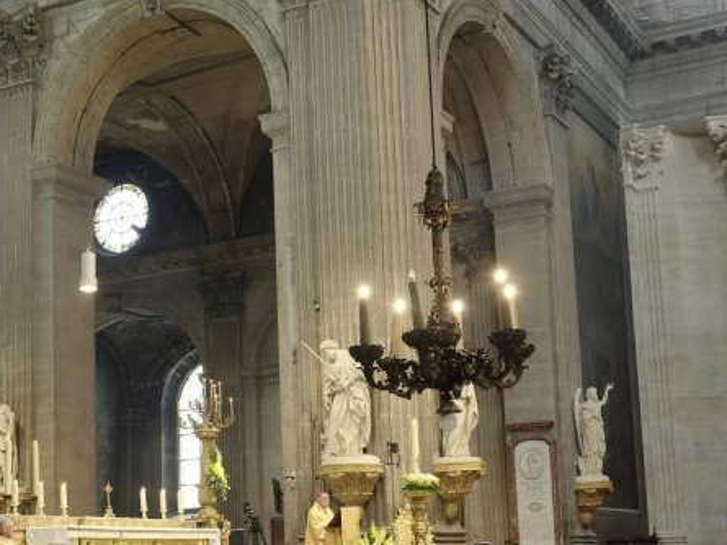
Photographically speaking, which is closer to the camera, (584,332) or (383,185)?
(383,185)

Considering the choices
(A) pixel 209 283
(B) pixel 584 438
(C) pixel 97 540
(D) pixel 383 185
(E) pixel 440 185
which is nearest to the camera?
(E) pixel 440 185

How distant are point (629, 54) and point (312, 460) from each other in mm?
14374

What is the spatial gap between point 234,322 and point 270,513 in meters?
4.57

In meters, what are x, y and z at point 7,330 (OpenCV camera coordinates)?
(-5.70, 0.93, 21.70)

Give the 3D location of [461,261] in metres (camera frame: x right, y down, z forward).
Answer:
(1.79, -0.18, 25.37)

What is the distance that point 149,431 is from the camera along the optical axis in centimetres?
3603

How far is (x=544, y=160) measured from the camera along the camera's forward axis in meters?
24.4

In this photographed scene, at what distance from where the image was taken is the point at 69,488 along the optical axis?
20750 millimetres

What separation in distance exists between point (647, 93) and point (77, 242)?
1300cm

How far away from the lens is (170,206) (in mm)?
32555

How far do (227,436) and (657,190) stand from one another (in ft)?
35.4

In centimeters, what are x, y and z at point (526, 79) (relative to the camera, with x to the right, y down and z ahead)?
(282, -334, 2426)

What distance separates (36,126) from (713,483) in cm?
1440

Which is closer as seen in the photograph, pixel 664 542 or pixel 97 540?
pixel 97 540

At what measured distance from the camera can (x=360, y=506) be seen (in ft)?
58.7

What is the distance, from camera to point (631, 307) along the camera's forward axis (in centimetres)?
2851

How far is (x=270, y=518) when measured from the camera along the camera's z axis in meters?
28.4

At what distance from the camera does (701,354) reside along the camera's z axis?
27.5 meters

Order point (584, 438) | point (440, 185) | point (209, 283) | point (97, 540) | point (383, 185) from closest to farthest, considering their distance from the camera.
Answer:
point (440, 185), point (97, 540), point (383, 185), point (584, 438), point (209, 283)

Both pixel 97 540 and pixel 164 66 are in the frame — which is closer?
pixel 97 540

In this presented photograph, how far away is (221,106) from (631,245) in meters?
9.09

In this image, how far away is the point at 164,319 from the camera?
114ft
